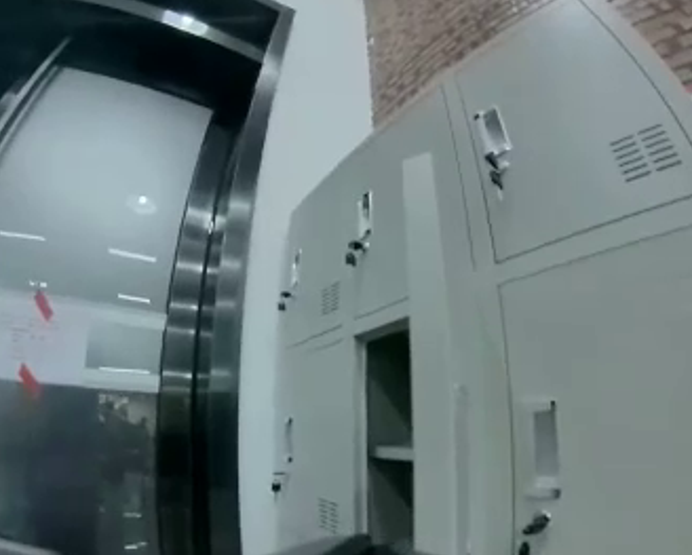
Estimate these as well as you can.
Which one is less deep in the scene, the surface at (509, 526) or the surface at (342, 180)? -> Looks like the surface at (509, 526).
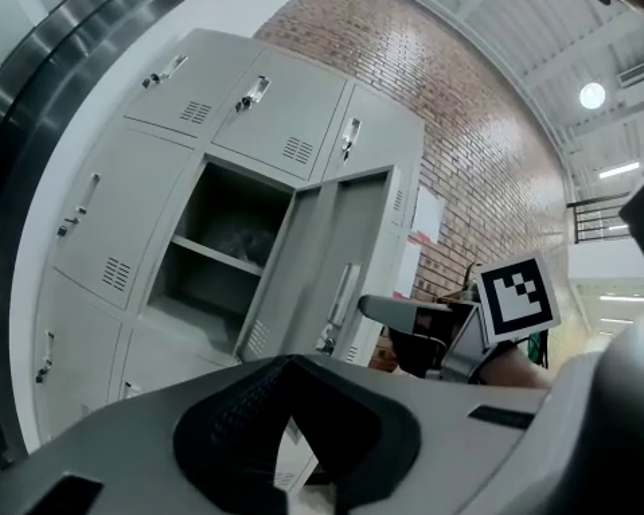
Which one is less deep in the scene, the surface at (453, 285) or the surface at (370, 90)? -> Looks like the surface at (370, 90).
